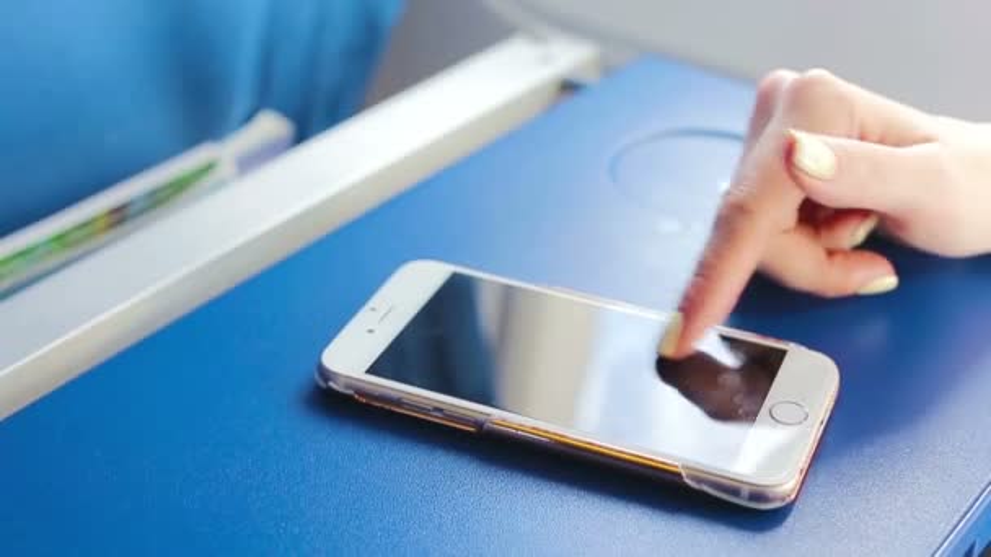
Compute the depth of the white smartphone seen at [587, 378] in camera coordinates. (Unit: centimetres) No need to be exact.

53

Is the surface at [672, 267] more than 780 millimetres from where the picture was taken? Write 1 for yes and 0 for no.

0

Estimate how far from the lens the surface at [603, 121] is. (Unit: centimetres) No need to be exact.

68

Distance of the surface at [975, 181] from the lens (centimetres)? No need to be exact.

57

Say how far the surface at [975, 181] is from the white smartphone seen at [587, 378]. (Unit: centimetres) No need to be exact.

13

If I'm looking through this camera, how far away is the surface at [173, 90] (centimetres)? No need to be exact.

71

